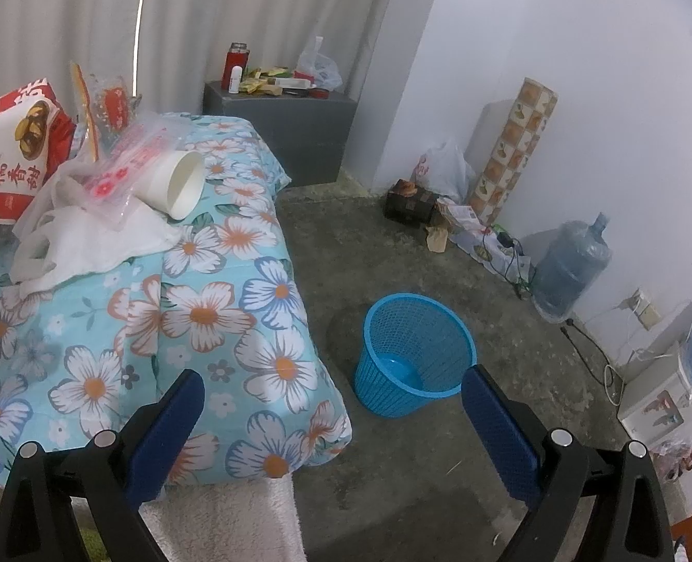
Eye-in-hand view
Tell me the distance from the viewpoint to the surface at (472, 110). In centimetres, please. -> 136.4
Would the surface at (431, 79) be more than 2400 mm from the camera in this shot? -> No.
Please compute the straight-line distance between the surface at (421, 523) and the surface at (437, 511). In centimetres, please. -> 5.0
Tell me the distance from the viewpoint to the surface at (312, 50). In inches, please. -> 43.1
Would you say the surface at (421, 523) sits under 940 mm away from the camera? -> Yes.
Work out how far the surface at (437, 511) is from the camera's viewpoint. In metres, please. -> 0.579
